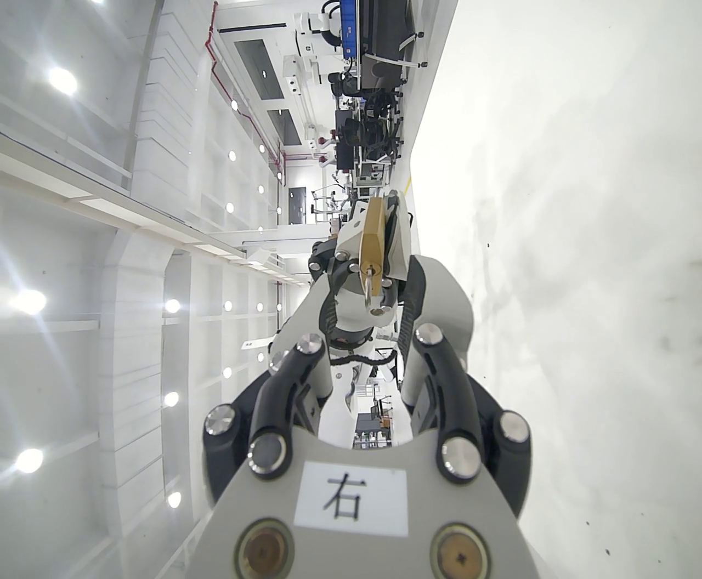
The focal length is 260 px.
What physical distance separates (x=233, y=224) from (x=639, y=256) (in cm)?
649.5

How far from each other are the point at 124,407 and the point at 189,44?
6.01 meters

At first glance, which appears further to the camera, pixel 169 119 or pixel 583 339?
pixel 169 119

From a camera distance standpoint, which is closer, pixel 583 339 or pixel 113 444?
pixel 583 339

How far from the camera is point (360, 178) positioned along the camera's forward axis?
5810 mm

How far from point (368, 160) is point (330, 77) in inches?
61.72

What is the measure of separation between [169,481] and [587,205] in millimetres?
5722

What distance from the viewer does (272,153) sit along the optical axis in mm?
6951

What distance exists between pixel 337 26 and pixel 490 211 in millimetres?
4359

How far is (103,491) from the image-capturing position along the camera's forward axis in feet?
8.94

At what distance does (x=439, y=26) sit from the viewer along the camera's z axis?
90.73 inches

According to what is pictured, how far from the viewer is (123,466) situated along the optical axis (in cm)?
291.4

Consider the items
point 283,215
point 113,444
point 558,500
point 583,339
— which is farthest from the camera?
point 283,215

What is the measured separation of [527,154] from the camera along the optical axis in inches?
8.20

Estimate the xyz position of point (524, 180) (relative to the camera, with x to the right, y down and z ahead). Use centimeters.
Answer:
(13.8, -7.8, 21.7)

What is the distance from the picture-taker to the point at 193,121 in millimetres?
4598

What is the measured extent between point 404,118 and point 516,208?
15.319 feet

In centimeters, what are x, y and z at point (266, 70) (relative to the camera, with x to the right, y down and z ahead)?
(-226.4, -494.2, 614.4)

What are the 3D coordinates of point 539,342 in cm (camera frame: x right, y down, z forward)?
(14.9, 5.8, 21.4)

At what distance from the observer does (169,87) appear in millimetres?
4014

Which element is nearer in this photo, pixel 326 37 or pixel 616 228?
pixel 616 228

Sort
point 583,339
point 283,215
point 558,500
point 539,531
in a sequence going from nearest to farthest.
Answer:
point 583,339, point 558,500, point 539,531, point 283,215

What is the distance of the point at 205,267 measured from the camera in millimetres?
4906
